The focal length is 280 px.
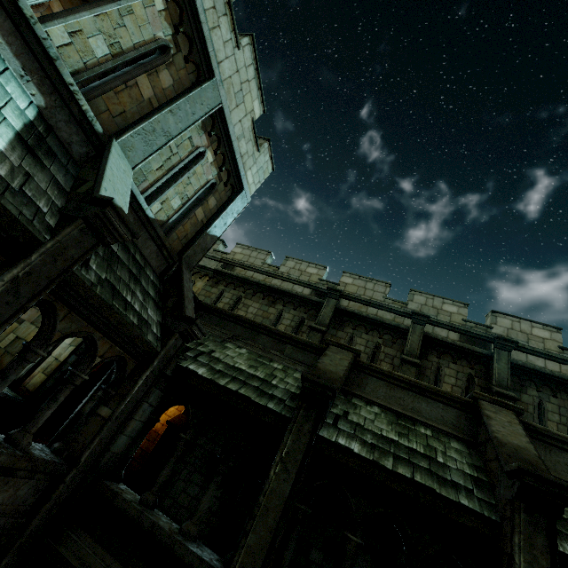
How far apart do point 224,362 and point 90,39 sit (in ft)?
21.7

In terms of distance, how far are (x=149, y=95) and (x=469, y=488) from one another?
9.64 m

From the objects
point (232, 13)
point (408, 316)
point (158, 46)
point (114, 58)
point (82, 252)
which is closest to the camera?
point (82, 252)

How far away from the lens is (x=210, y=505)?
27.3 feet

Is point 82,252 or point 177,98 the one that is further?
point 177,98

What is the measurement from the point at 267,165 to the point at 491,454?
1030 cm

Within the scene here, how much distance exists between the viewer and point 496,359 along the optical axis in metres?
9.91

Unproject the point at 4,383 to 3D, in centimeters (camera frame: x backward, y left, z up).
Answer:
(-400, 393, -141)

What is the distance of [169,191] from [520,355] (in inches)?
492

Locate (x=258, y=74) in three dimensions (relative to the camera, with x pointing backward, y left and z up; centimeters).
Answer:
(-862, 77, 635)

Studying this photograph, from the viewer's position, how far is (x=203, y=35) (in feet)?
21.3

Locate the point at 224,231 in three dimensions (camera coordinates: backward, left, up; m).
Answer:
(-9.18, 1.94, 1.71)

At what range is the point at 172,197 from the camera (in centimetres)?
725

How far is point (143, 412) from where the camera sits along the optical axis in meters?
5.94

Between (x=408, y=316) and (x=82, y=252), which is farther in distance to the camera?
(x=408, y=316)

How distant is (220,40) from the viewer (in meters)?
6.98

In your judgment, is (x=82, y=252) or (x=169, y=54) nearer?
(x=82, y=252)

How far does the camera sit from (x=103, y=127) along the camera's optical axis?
5.33 metres

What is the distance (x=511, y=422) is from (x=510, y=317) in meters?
6.75

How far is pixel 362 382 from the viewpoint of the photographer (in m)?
7.18

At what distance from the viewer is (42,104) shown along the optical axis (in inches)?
174

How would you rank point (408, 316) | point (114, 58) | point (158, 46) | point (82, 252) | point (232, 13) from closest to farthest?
1. point (82, 252)
2. point (114, 58)
3. point (158, 46)
4. point (232, 13)
5. point (408, 316)

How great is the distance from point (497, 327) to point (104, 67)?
13.7 m
